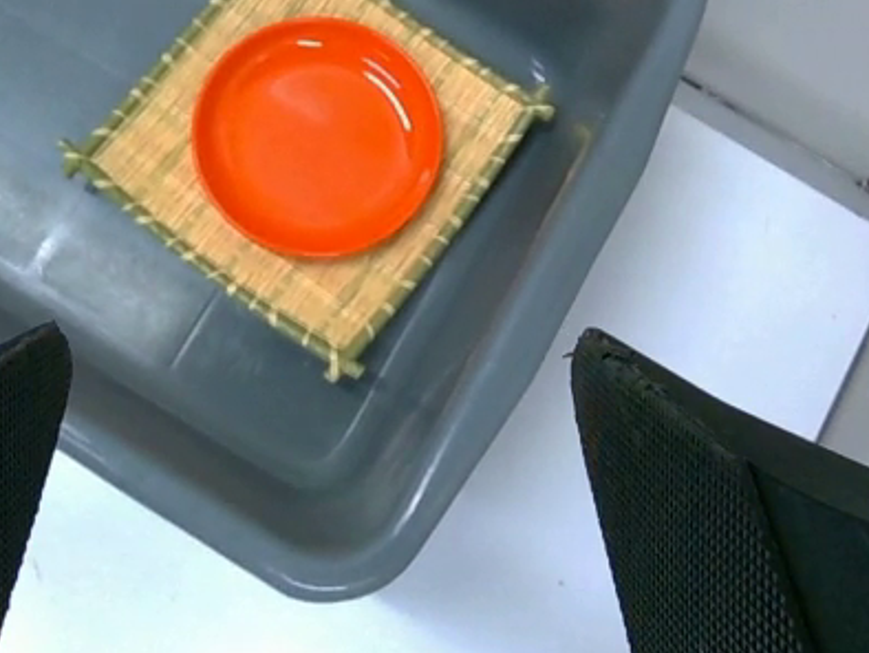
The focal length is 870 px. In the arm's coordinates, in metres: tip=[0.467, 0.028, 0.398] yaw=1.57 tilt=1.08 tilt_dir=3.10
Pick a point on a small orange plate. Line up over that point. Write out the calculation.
Small orange plate: at (316, 126)
Spot straight below the gripper: (293, 395)
Gap right in the image ≈ 0.011 m
Gap up in the image ≈ 0.163 m
Image right, in the arm's axes = (cos(yaw), sin(yaw)) = (cos(1.57), sin(1.57)) = (0.001, 1.000)
Image up, in the arm's axes = (-sin(yaw), cos(yaw)) = (-1.000, 0.001)
Move = gap right × image right + gap up × image up = 0.011 × (0.001, 1.000) + 0.163 × (-1.000, 0.001) = (-0.163, 0.011) m
Goal = tip + move = (0.467, 0.028) + (-0.163, 0.011) = (0.304, 0.039) m
Distance to move = √((-0.163)² + 0.011²) = 0.163 m
Lined up already (within 0.02 m)? 0.163 ≥ 0.02, so no
